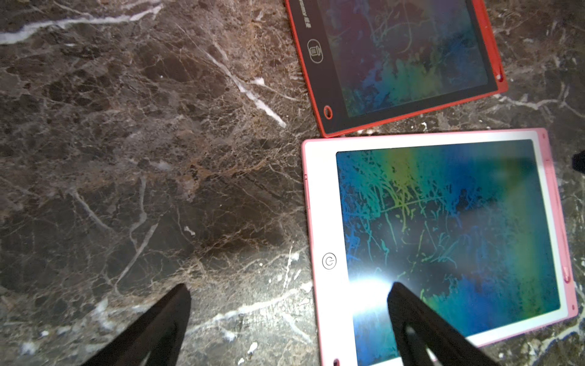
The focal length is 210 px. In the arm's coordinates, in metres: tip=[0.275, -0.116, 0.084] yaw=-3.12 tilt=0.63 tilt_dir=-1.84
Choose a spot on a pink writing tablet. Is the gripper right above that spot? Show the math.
Pink writing tablet: pixel (433, 211)
Where the gripper would land: (271, 258)
Error right in the image ≈ 0.148 m
Error up in the image ≈ 0.034 m
Image right, in the arm's axes = (cos(yaw), sin(yaw)) = (cos(-3.12), sin(-3.12)) = (-1.000, -0.022)
Image up, in the arm's axes = (-sin(yaw), cos(yaw)) = (0.022, -1.000)
Move = error right × image right + error up × image up = 0.148 × (-1.000, -0.022) + 0.034 × (0.022, -1.000) = (-0.147, -0.037) m
Target = tip + move = (0.275, -0.116) + (-0.147, -0.037) = (0.128, -0.153) m
Length of the move = √((-0.147)² + (-0.037)²) = 0.152 m
Lined up (within 0.02 m)? 0.152 ≥ 0.02, so no
